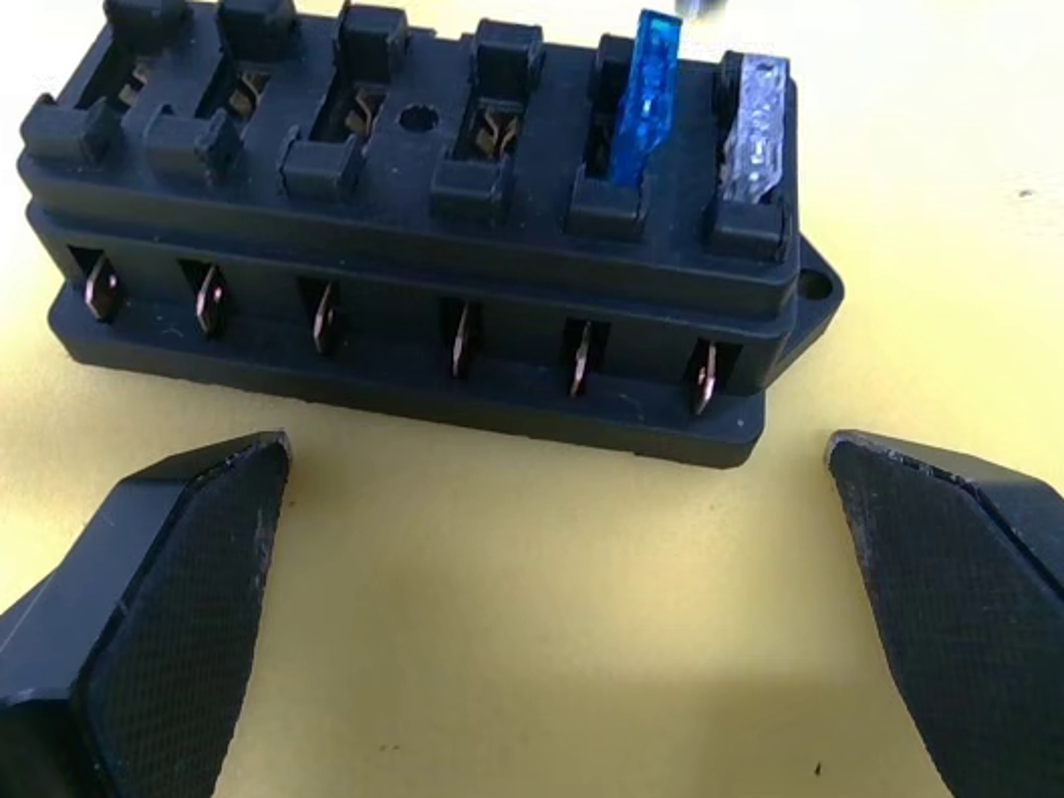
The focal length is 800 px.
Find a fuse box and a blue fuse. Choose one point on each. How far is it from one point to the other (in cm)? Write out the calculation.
Fuse box: at (426, 238), depth ≈ 8.4 cm
Blue fuse: at (645, 93), depth ≈ 8.6 cm
Offset in the image plane ≈ 2.9 cm
Depth offset = 8.6 - 8.4 = 0.2 cm
Distance = √(offset in the image plane² + depth offset²) = √(2.9² + 0.2²) = 2.9 cm
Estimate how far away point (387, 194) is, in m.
0.09
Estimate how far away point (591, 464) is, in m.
0.10
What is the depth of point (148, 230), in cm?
9.1
